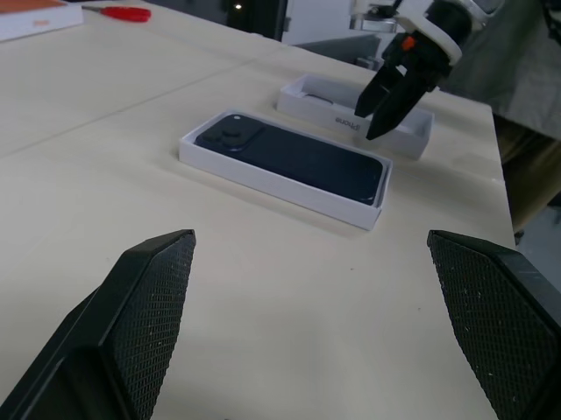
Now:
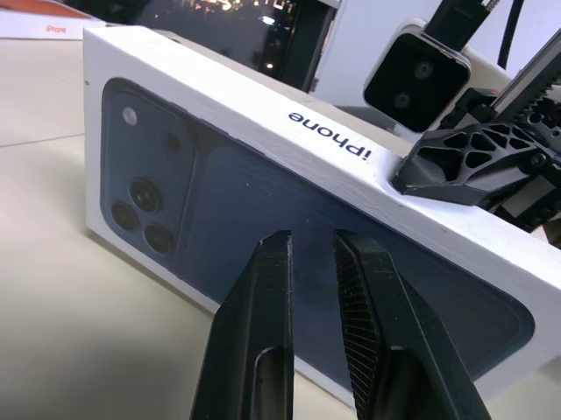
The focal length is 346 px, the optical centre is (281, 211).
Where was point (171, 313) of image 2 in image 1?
[210, 232]
